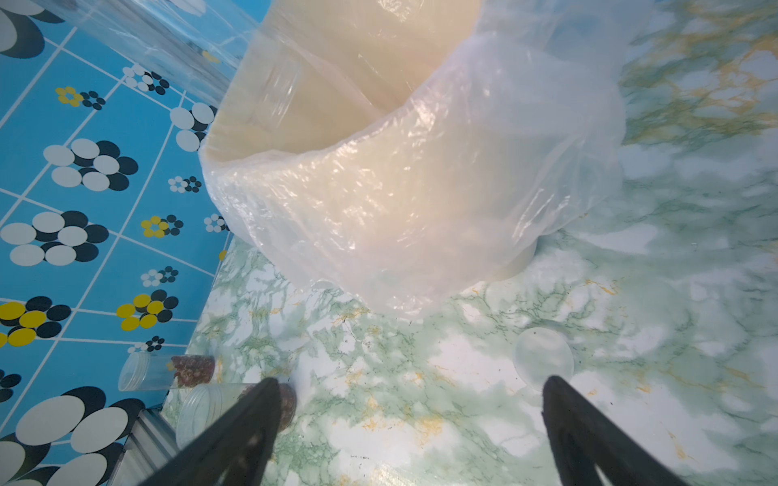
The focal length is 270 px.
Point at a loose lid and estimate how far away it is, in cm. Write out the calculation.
Pixel: (543, 357)
Edge pixels: (514, 367), (568, 345)
Apparent size = √((568 − 514)² + (367 − 345)²) = 58 px
True size ≈ 5.6 cm
Depth = focal length × true size ÷ apparent size = 270 × 5.6 ÷ 58 = 26.1 cm
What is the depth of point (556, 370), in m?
0.266
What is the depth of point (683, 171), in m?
0.275
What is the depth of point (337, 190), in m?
0.116
